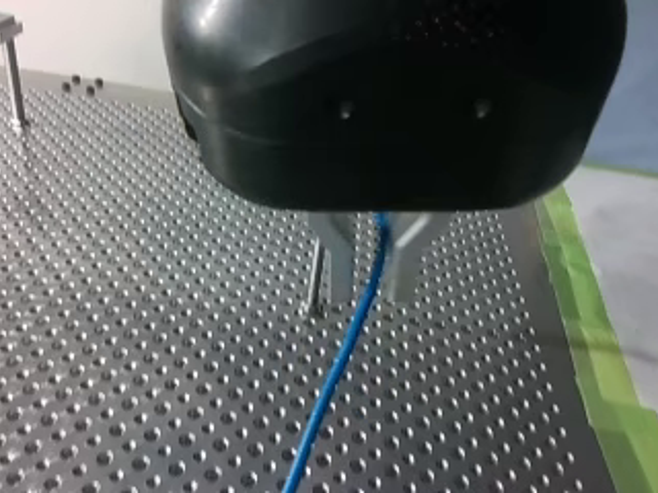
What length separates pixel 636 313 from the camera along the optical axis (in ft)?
1.750

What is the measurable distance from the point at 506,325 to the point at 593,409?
91mm

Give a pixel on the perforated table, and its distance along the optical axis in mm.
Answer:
(85,309), 444 mm

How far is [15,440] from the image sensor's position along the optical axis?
13.46 inches

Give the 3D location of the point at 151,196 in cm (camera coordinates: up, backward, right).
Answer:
(4.7, -58.4, -16.6)

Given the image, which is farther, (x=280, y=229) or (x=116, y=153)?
(x=116, y=153)

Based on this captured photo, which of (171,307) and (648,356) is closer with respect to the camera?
(171,307)

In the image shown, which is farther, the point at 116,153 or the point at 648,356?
the point at 116,153

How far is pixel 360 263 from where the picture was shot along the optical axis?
534mm

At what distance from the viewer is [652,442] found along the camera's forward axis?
406 millimetres

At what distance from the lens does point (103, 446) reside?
1.136ft

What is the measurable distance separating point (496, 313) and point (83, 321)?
312 millimetres

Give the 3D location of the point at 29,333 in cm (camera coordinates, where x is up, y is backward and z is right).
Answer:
(-5.8, -41.3, -19.9)

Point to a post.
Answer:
(315,278)

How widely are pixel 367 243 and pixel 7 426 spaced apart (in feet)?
1.056

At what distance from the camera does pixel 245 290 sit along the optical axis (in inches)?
19.00

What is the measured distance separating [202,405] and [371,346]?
0.130 metres

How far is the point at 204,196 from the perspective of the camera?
1.961 ft

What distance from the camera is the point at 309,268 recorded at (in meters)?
0.520
